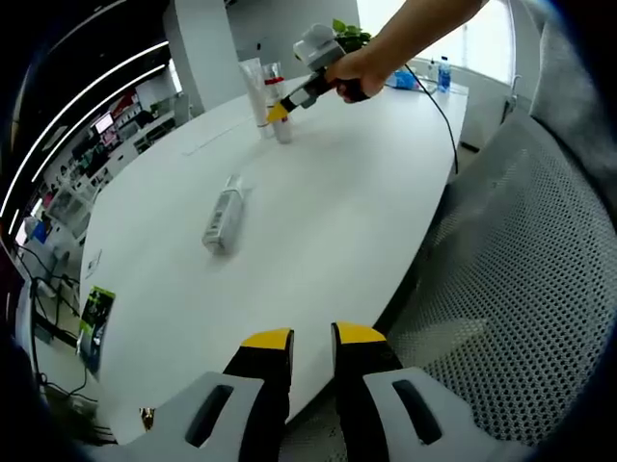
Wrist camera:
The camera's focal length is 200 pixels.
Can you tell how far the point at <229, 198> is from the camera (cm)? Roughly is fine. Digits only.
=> 23
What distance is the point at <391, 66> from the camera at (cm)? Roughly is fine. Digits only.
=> 21
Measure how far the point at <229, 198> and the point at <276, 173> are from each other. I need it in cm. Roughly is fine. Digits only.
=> 10
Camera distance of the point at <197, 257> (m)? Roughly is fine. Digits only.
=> 0.22
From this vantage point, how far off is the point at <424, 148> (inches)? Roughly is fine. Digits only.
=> 12
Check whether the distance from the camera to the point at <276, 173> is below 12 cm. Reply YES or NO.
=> NO
